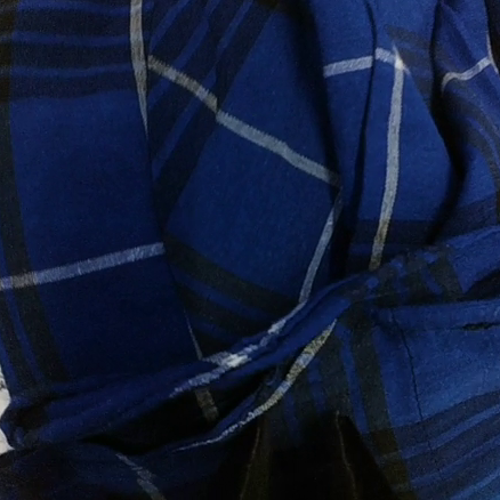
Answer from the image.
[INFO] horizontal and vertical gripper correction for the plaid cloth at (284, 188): Left 0 cm / up 5 cm
